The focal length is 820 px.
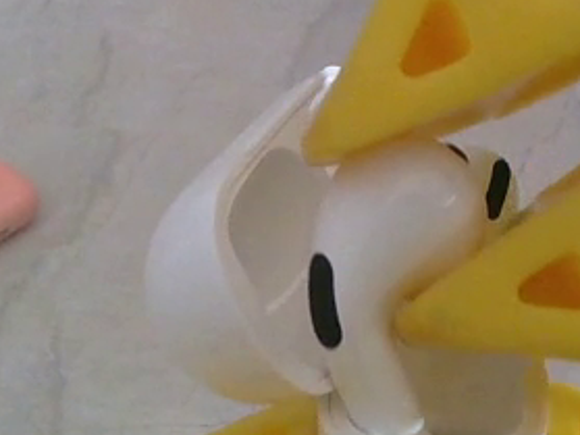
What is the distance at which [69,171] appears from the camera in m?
0.466

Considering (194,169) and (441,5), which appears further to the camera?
(194,169)

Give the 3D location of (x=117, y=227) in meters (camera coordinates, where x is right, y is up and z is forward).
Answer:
(-0.087, -0.004, 0.443)

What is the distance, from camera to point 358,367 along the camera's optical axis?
6.9cm

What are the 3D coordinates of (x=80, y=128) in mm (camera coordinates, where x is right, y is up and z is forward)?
(-119, 53, 491)

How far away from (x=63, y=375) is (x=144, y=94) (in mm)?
200

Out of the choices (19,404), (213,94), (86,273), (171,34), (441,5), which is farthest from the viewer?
(171,34)

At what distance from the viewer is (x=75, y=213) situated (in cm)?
44.6

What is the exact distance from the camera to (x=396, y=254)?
0.065 metres

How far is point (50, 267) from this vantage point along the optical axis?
1.375ft

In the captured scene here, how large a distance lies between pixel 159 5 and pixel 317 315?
55.4cm

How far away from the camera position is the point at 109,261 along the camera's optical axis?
427 millimetres

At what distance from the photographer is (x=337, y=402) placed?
7.4 centimetres

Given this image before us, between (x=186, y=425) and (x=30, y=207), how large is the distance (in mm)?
137

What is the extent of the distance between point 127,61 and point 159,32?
0.041m

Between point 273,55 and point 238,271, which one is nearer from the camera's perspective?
point 238,271

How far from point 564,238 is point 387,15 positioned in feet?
0.071

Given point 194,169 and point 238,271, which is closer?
point 238,271

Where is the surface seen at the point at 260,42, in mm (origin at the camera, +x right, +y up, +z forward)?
(-20, 124, 581)

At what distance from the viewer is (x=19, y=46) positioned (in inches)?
20.95

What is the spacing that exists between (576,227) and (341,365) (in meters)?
0.023

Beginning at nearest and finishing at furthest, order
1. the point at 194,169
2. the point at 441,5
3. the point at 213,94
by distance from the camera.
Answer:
the point at 441,5
the point at 194,169
the point at 213,94

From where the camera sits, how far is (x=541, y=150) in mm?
546
